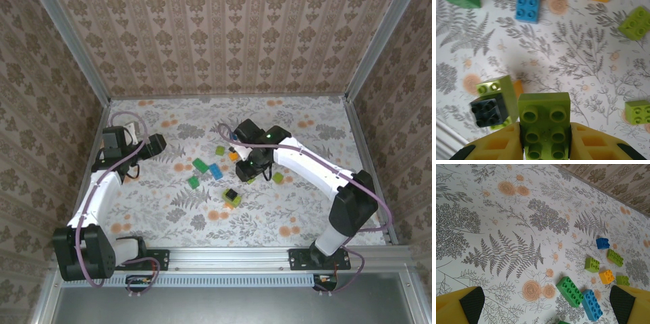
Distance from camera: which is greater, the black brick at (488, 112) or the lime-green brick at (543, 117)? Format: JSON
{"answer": "black brick"}

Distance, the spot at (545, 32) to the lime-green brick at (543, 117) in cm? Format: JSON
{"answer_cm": 16.1}

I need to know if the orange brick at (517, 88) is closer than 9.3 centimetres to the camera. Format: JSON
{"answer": false}

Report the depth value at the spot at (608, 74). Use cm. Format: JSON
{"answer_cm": 21.2}

